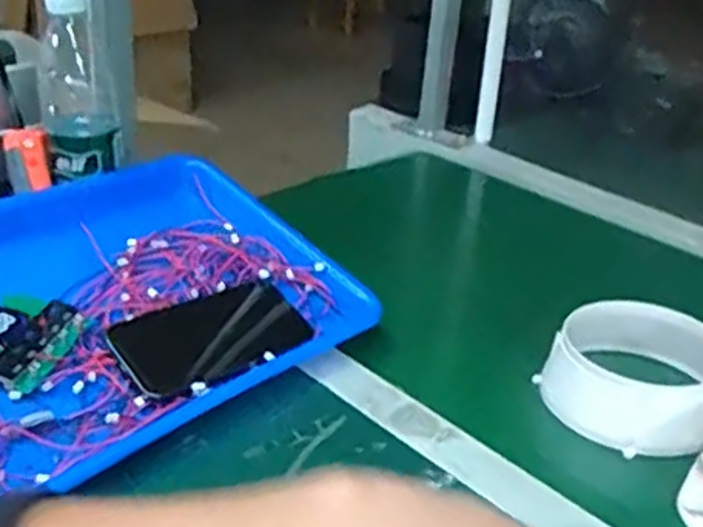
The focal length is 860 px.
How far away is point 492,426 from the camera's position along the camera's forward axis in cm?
114.1

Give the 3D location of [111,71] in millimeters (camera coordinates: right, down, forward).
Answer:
(-209, -166, 751)

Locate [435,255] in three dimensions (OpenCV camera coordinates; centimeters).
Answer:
(10.7, -1.0, 110.9)

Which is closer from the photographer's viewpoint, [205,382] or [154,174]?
[205,382]

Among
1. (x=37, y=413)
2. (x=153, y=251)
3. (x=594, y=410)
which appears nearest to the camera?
(x=37, y=413)

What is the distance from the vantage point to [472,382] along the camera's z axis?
1.141m

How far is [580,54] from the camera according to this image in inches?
45.89

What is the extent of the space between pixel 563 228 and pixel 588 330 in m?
0.476

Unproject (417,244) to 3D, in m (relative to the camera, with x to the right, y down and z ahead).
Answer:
(0.082, -0.023, 1.101)

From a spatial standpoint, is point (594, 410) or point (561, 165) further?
point (561, 165)

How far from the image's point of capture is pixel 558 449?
1.118 meters

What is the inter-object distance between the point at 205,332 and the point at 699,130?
2.388 ft

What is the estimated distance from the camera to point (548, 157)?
45.06 inches

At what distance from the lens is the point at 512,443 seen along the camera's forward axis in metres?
1.135

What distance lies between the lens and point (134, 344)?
2.052 ft

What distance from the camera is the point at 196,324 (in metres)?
0.658

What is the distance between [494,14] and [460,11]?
1.55 inches

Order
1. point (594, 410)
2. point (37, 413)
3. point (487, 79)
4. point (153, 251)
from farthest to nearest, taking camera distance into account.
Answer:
point (487, 79) > point (153, 251) > point (594, 410) > point (37, 413)

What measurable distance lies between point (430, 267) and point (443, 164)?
13.6cm

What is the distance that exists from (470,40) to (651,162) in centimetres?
28.2

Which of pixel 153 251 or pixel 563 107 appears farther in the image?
pixel 563 107

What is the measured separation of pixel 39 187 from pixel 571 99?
72.2 cm

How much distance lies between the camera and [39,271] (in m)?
0.681
